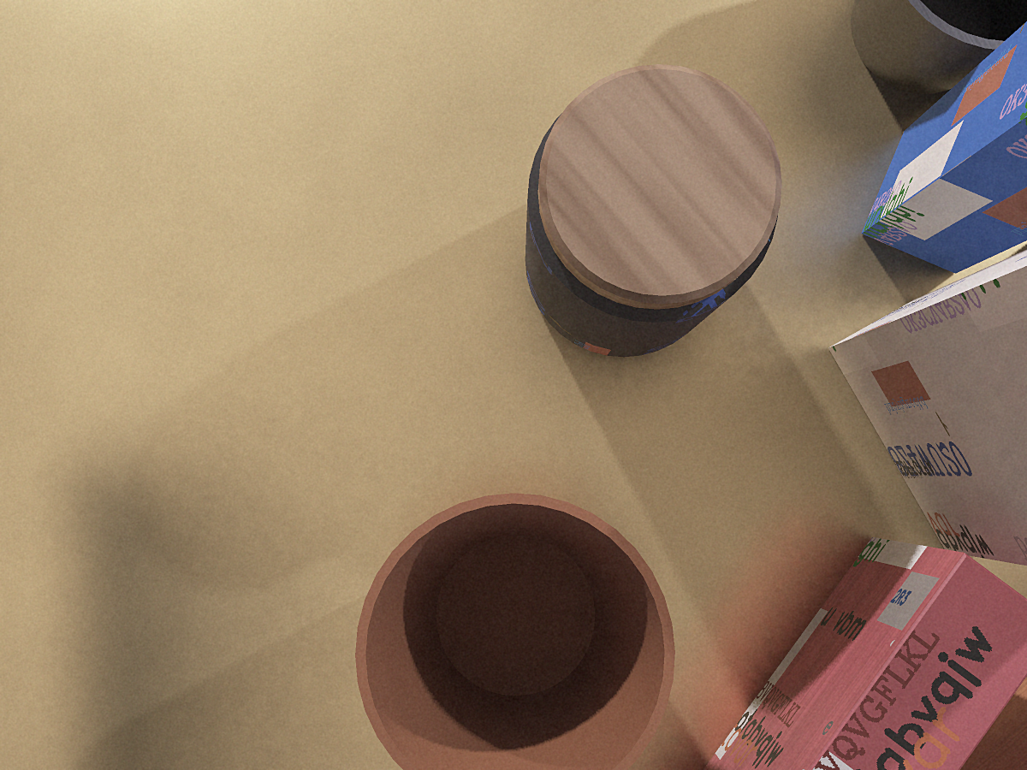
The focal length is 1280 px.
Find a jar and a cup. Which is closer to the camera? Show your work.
Jar: pixel (648, 208), depth ≈ 34.8 cm
Cup: pixel (514, 642), depth ≈ 46.6 cm
Compare the depths: 34.8 < 46.6
Closer to the camera: jar
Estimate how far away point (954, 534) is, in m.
0.449
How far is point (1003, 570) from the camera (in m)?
0.471
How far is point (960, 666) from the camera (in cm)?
37.1
